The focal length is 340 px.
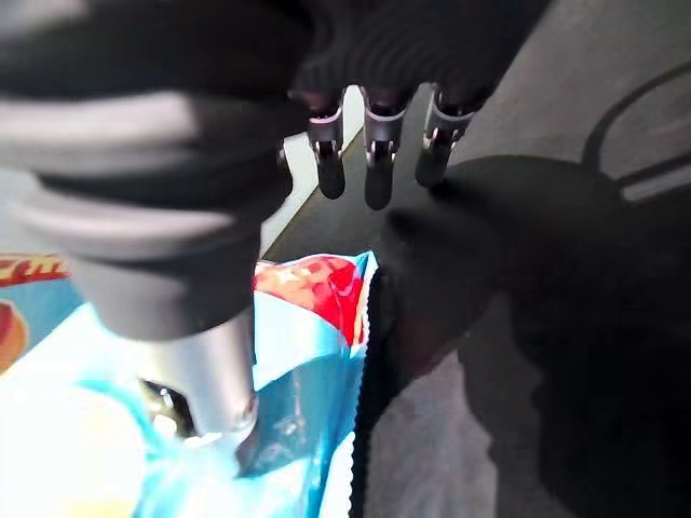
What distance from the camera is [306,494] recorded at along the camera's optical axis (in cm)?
10.2

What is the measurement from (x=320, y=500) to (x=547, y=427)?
0.065m

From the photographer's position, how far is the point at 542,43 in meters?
0.152

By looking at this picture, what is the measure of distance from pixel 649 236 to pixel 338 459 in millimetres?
105

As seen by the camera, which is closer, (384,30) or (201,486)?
(384,30)

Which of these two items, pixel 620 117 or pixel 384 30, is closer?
pixel 384 30

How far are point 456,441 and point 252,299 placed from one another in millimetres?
69

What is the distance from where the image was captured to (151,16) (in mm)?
38

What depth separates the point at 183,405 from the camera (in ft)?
0.270

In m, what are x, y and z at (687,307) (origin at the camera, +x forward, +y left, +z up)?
(0.074, -0.079, -0.007)

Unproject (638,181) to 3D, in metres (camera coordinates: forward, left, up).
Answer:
(0.094, -0.085, 0.026)

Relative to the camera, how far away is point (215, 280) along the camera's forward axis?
6.3cm

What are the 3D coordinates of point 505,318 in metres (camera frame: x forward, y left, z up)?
(0.103, -0.053, -0.013)

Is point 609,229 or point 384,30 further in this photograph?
point 609,229

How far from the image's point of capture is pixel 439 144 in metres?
0.140

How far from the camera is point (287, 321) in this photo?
13.2 cm

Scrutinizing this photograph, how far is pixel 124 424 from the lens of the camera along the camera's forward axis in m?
0.143

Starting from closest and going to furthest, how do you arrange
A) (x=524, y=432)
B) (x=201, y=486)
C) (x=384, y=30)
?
(x=384, y=30), (x=524, y=432), (x=201, y=486)

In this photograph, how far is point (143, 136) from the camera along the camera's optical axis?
0.043 metres

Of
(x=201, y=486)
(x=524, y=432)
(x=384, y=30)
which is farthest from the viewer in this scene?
(x=201, y=486)

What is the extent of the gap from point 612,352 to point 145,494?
0.158 m

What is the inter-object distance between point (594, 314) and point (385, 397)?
64 millimetres
